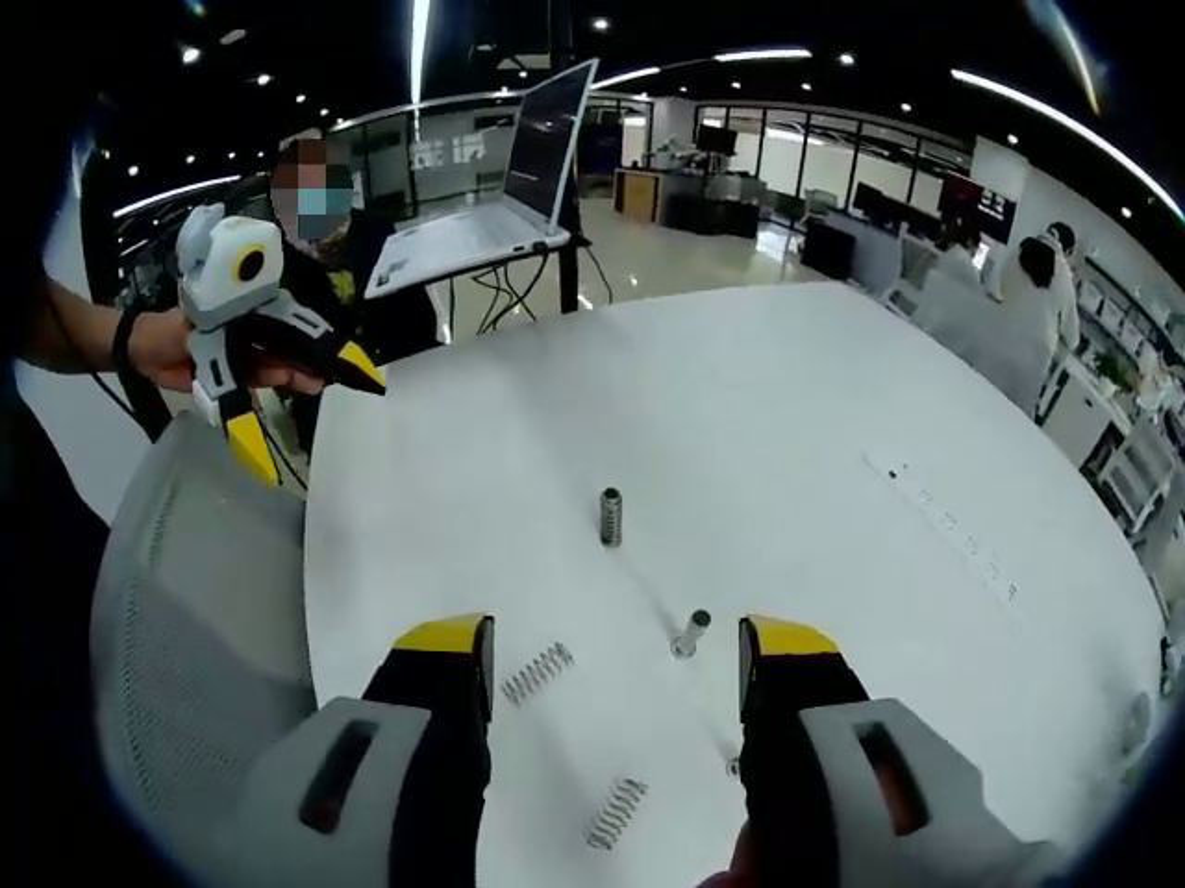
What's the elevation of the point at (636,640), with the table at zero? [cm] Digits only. 0.0
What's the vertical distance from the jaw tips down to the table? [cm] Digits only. 13.2
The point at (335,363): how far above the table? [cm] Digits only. 15.0
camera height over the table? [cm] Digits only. 26.4
